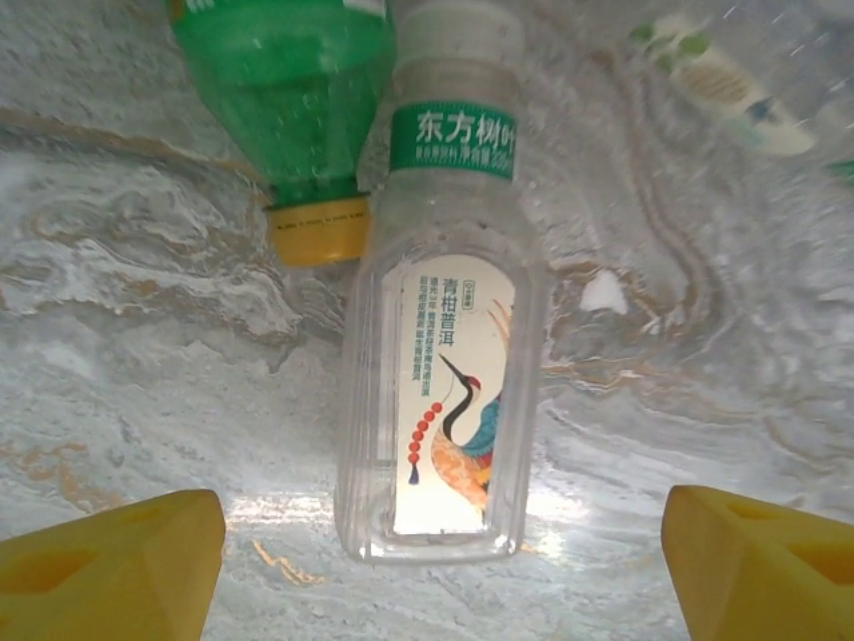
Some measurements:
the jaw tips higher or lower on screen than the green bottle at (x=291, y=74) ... lower
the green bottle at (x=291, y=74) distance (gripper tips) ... 11.1 centimeters
